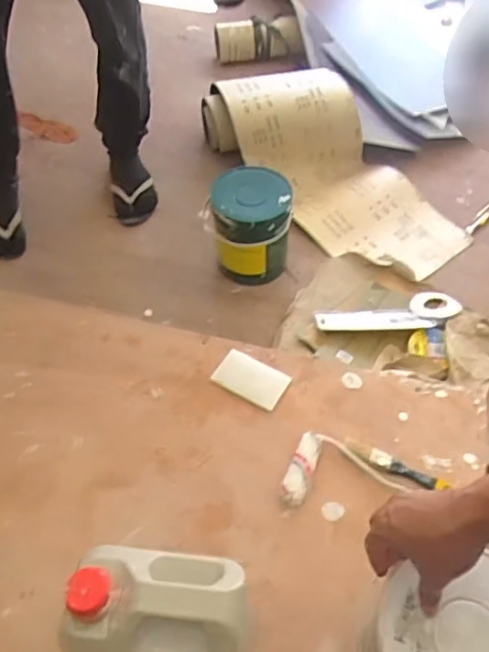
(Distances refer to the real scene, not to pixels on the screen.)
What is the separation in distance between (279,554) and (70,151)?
1183mm

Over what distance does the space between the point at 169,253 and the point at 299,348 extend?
41.9 centimetres

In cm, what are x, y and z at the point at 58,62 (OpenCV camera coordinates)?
(-55.0, -77.8, 174.7)

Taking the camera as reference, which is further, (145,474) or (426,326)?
(426,326)

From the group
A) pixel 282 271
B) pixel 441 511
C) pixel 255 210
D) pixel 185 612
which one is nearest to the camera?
pixel 441 511

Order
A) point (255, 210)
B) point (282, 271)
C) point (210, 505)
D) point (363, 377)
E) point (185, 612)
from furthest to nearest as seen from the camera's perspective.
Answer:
point (282, 271), point (255, 210), point (363, 377), point (210, 505), point (185, 612)

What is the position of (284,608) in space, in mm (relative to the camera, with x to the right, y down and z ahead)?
(52, 364, 797)

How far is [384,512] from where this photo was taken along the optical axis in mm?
579

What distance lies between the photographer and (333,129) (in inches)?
59.56

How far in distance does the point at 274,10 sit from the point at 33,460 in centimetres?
188.6

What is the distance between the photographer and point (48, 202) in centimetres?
147.8

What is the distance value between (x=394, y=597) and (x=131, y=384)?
0.545 meters

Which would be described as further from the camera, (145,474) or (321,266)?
(321,266)

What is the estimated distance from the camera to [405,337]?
122.2 cm

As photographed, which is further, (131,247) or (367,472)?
(131,247)

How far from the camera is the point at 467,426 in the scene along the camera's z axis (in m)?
0.946

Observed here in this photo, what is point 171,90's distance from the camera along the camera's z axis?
1706 millimetres

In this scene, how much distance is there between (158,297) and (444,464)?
0.767m

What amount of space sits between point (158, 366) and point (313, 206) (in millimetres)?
648

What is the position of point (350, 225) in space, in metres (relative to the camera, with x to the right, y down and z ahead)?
(0.258, -0.245, 1.440)

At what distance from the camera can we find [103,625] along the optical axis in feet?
1.940

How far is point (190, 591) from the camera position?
1.941 ft

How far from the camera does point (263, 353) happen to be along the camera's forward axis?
1.029 metres
